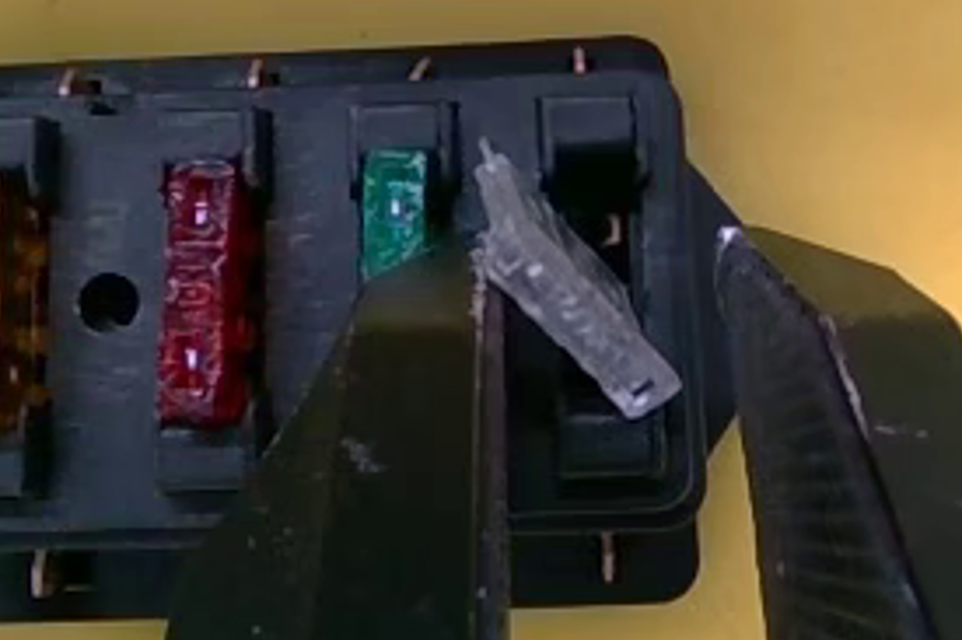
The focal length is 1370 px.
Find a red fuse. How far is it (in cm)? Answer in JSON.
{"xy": [215, 236], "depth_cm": 10.9}
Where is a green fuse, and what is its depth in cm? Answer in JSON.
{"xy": [393, 190], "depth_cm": 11.0}
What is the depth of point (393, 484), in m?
0.068
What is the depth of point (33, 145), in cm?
11.5
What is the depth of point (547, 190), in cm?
11.1
